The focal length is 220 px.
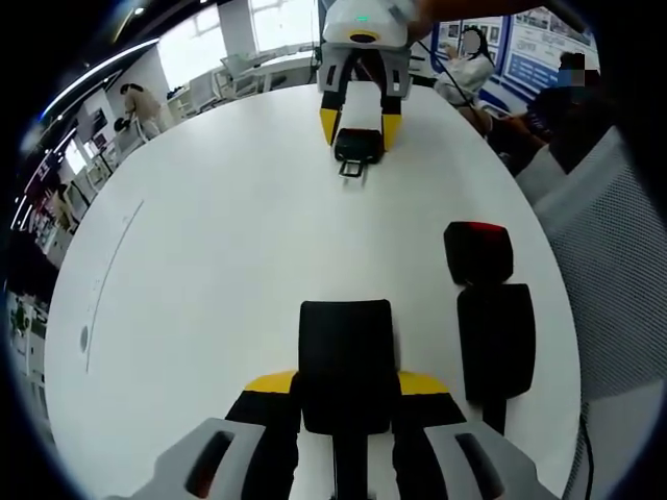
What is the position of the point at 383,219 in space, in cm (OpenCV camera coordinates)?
(3.4, -4.0, 18.5)

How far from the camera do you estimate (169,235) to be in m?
0.20

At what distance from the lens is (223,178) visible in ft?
0.77

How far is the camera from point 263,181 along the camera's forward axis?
0.22 metres

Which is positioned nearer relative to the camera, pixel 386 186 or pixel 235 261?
pixel 235 261

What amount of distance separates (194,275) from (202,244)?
34 mm

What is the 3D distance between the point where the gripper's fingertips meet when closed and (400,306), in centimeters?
5.7

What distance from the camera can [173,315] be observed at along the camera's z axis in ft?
0.49

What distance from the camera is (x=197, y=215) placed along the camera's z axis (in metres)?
0.20

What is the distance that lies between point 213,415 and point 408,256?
0.629 ft

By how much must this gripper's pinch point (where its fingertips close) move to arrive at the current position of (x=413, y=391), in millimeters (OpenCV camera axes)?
(26, -6, -37)

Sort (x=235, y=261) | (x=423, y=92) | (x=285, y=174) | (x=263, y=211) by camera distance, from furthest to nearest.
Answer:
(x=423, y=92) → (x=285, y=174) → (x=263, y=211) → (x=235, y=261)

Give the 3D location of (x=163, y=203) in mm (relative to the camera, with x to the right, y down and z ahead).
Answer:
(-259, -89, 229)

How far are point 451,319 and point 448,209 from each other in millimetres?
106

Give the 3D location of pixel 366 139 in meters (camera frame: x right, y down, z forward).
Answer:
(0.025, -0.140, 0.215)

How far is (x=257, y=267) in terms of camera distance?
0.17 metres

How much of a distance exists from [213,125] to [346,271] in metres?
0.49

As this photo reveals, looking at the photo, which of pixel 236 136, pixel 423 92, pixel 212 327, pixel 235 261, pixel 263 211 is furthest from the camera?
pixel 423 92

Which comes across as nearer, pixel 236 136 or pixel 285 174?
pixel 285 174

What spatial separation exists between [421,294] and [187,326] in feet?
0.62

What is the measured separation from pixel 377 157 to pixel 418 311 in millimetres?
171

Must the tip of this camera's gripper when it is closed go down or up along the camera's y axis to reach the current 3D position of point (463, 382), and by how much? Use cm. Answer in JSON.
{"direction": "down", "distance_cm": 2.0}

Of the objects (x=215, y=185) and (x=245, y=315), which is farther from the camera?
(x=215, y=185)

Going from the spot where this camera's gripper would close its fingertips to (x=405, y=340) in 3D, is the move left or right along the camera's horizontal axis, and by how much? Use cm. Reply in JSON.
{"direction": "right", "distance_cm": 3.7}

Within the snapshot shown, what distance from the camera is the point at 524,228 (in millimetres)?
177

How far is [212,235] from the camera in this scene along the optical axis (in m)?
0.19

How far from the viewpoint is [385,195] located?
0.655 feet
